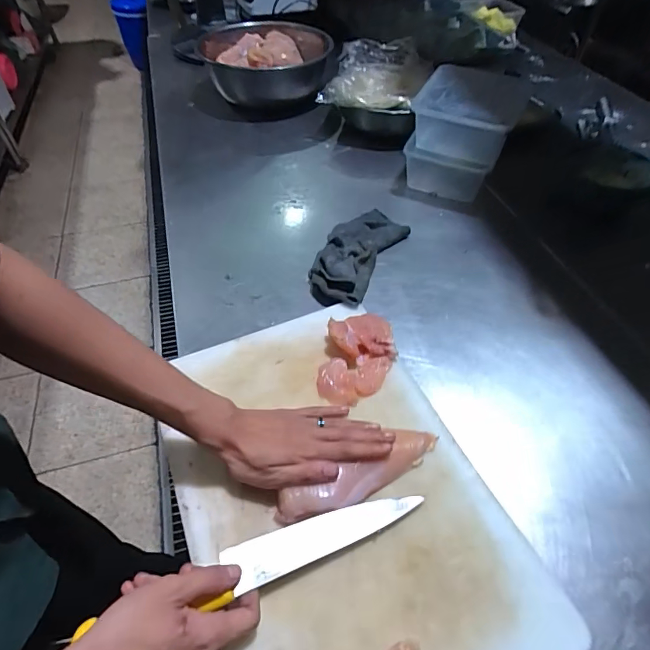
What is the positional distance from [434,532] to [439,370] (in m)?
0.21

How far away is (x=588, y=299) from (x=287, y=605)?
602 mm

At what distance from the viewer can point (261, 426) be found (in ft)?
1.46

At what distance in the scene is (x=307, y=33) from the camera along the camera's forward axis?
114.9cm

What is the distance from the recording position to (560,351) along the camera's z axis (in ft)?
1.88

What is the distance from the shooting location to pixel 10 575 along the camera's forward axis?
399 millimetres

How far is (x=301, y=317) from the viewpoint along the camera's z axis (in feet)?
1.99

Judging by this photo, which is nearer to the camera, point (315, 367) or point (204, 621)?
point (204, 621)

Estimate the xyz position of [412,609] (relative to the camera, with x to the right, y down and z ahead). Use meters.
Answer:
(0.077, 0.250, 0.378)

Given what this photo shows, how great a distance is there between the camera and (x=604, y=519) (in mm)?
439

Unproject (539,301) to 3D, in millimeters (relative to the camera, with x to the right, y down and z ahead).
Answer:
(324, -35, 649)

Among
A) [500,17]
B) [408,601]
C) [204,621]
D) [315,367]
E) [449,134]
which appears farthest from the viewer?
[500,17]

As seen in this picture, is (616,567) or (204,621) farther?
(616,567)

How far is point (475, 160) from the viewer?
2.464 ft

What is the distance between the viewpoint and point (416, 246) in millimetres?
723

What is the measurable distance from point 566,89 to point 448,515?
1.24m

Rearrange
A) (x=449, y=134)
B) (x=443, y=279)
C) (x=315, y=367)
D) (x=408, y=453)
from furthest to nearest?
1. (x=449, y=134)
2. (x=443, y=279)
3. (x=315, y=367)
4. (x=408, y=453)

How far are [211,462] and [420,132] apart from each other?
0.66m

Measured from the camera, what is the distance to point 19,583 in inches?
16.07

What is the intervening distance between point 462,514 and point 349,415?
0.15 meters

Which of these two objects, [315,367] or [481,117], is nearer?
[315,367]

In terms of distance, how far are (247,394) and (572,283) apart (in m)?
0.53

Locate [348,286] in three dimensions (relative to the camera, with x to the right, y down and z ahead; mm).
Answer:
(34, -56, 624)
